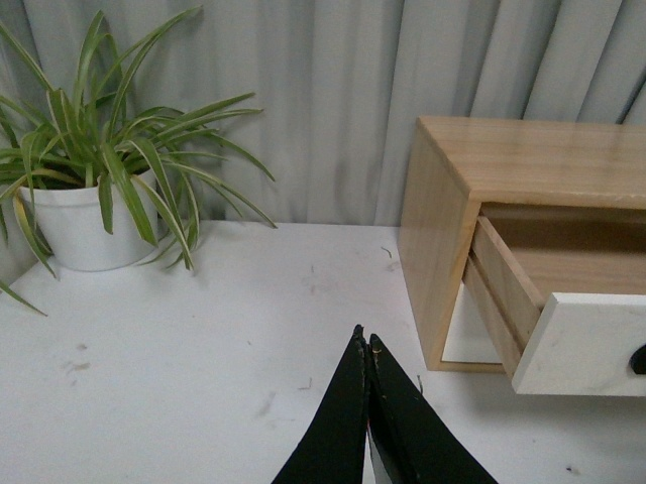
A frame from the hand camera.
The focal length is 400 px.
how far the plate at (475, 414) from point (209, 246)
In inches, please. I can't spot any plate.
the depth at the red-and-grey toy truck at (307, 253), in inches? I can't see the red-and-grey toy truck here.
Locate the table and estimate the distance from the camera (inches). (183, 353), 17 inches
